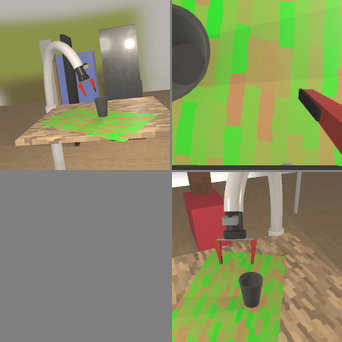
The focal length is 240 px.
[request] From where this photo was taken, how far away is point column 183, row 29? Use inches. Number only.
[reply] 9.2
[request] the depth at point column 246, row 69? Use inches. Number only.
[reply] 11.8
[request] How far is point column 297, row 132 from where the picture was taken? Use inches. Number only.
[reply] 12.0
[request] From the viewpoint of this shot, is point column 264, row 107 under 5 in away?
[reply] no
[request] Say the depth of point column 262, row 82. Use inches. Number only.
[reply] 11.9
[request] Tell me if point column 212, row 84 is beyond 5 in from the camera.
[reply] yes
